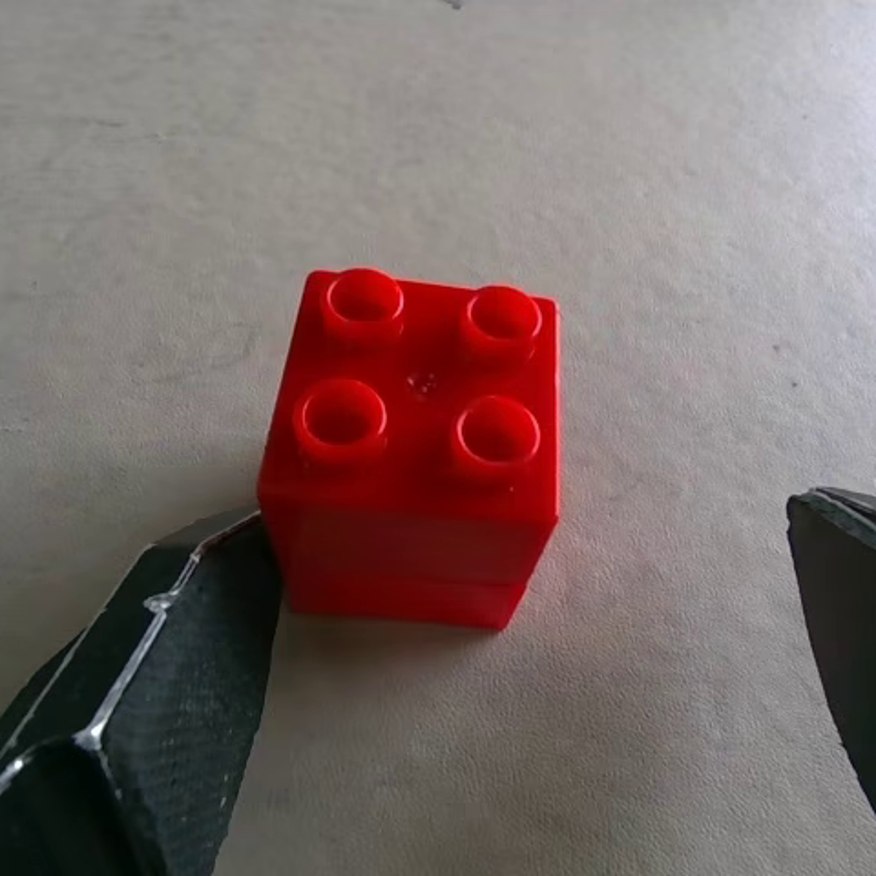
longest extent of the red cube at 411,469: 4.5 centimetres
the red cube at 411,469 aperture needed: 3.1 centimetres
